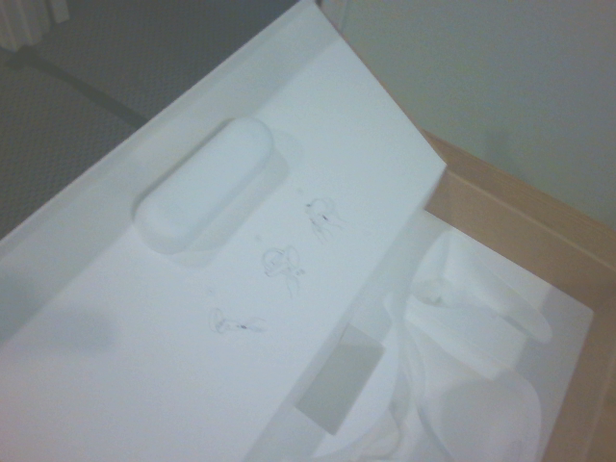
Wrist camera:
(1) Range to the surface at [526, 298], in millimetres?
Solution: 626 millimetres
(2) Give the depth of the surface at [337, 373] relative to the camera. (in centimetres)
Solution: 53.7 centimetres
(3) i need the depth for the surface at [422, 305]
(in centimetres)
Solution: 59.4 centimetres
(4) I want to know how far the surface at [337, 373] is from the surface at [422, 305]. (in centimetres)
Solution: 12.0 centimetres
